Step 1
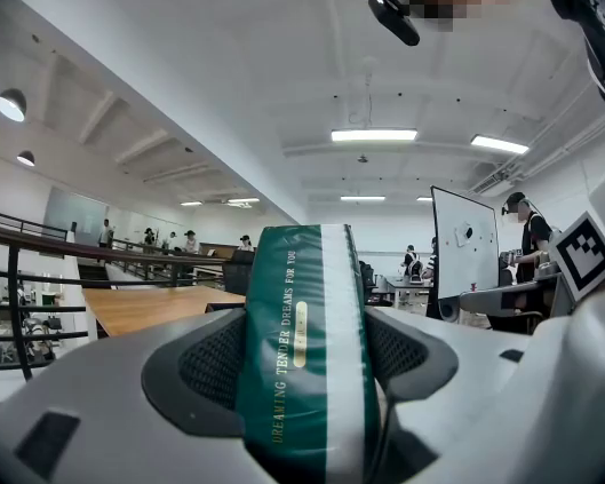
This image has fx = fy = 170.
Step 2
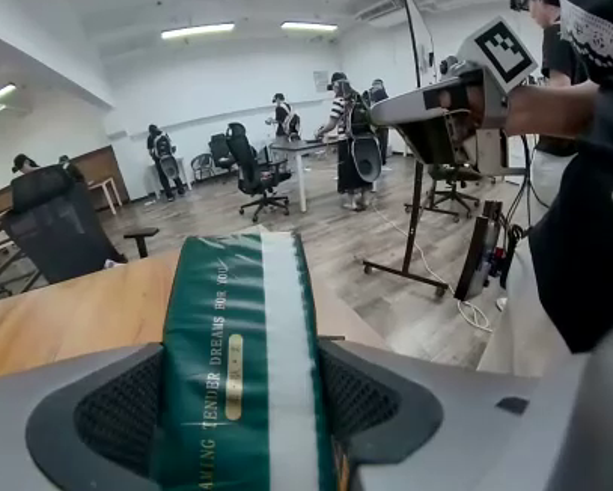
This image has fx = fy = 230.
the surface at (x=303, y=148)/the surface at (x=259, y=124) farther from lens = The surface at (x=259, y=124)
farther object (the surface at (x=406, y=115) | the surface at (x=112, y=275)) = The surface at (x=112, y=275)
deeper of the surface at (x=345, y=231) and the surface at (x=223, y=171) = The surface at (x=223, y=171)
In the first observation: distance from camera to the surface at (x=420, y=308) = 3.7 meters
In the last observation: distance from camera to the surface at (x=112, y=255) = 1.0 meters
